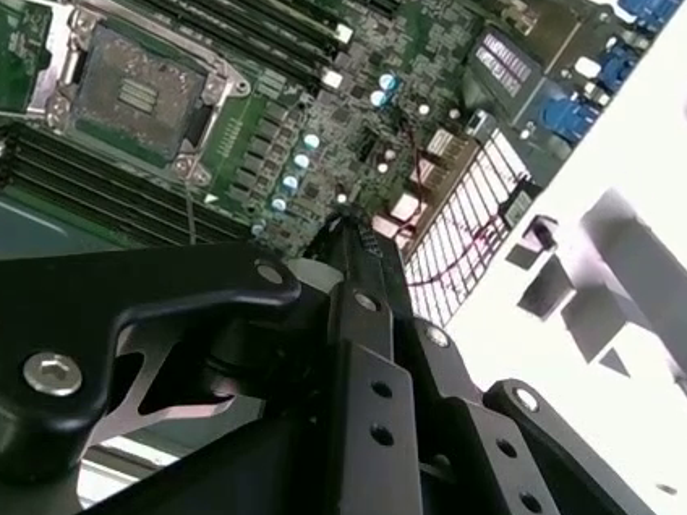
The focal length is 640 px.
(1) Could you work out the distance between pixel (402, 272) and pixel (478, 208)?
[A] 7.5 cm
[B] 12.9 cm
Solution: B
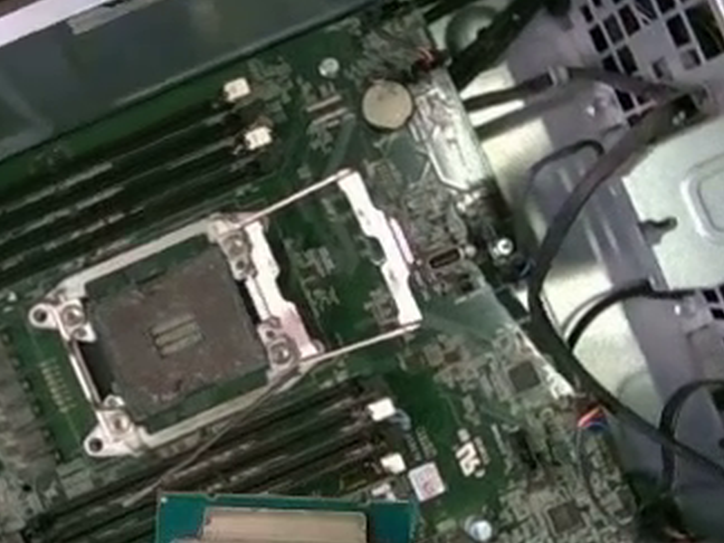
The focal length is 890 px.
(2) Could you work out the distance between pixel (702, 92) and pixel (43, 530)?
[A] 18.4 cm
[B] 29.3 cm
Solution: B
